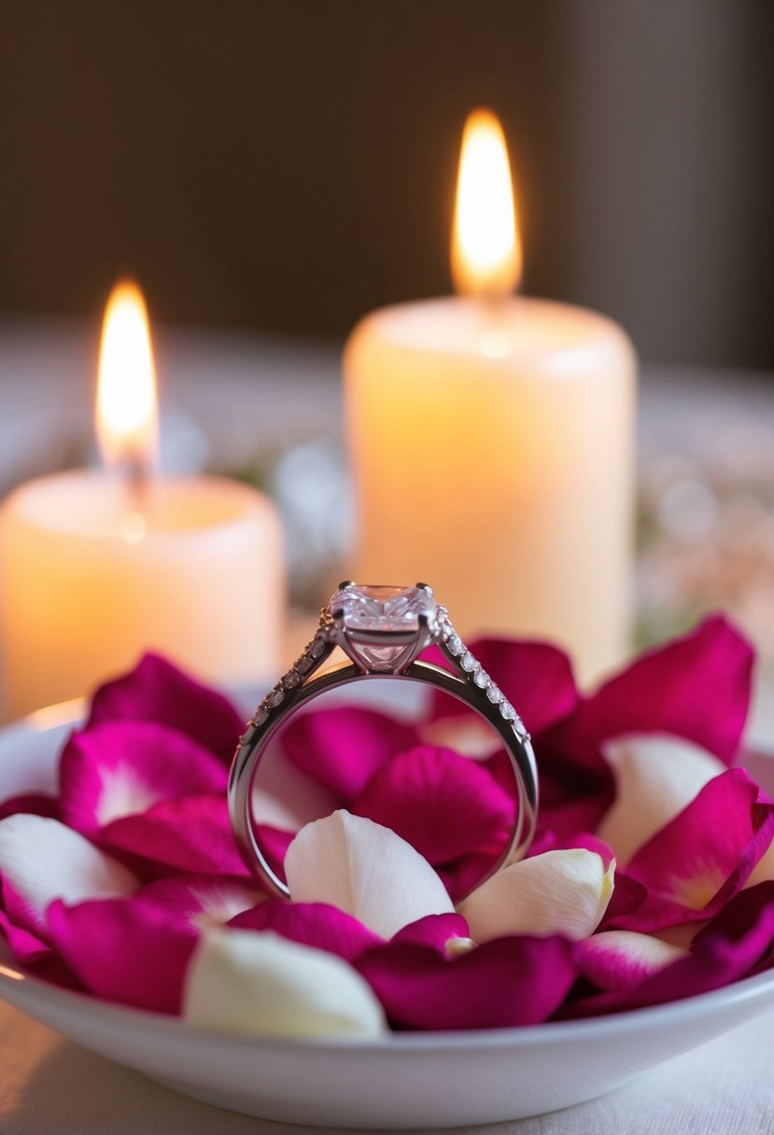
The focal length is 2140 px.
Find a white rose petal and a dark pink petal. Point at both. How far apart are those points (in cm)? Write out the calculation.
White rose petal: at (275, 988), depth ≈ 13.1 cm
Dark pink petal: at (471, 983), depth ≈ 13.6 cm
Gap across the image ≈ 1.2 cm
Depth gap = 13.6 − 13.1 = 0.5 cm
Distance = √(gap across the image² + depth gap²) = √(1.2² + 0.5²) = 1.3 cm
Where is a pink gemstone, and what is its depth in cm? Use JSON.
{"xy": [382, 620], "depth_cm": 14.9}
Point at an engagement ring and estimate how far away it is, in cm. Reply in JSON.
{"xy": [380, 654], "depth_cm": 15.1}
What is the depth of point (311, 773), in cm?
18.2
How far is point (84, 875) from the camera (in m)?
0.160
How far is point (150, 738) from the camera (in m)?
0.172
